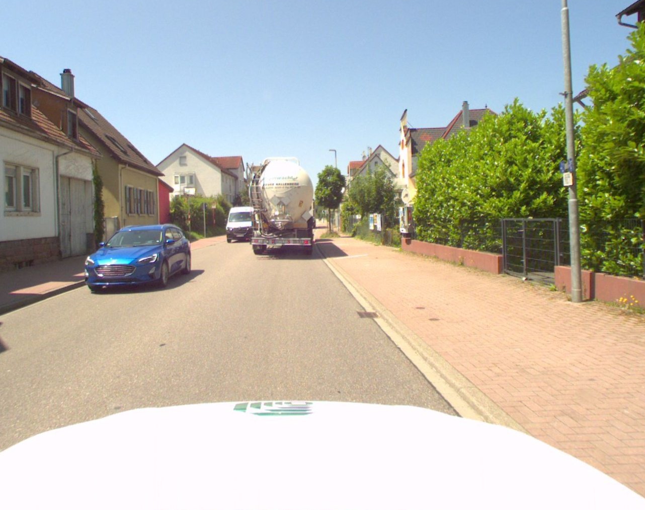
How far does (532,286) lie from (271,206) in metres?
10.4

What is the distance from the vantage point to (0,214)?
13.9 metres

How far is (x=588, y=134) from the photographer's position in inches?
332

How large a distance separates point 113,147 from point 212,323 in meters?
22.2

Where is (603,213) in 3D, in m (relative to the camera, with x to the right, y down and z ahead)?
(4.21, -0.66, 7.96)

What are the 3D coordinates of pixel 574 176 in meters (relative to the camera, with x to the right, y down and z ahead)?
(3.90, -1.25, 8.15)

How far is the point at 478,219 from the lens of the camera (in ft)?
43.3

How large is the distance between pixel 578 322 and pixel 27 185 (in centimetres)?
1682

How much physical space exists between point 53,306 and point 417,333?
22.9 feet

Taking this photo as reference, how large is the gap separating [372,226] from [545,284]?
19.3 m

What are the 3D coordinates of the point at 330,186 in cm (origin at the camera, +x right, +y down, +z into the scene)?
(36, -486, 3489)

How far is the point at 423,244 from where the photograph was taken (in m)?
17.9

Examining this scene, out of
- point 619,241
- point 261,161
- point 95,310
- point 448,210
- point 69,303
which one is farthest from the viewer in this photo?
point 261,161

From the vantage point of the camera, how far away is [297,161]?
1853cm

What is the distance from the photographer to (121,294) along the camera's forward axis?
409 inches

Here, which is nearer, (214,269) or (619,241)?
(619,241)

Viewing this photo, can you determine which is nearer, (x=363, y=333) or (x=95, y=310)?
(x=363, y=333)

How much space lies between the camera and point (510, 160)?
12.2 m

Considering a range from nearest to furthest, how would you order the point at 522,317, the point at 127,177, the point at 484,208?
the point at 522,317 → the point at 484,208 → the point at 127,177

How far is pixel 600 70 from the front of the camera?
7.35 metres

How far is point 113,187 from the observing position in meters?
25.2

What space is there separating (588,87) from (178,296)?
26.1ft
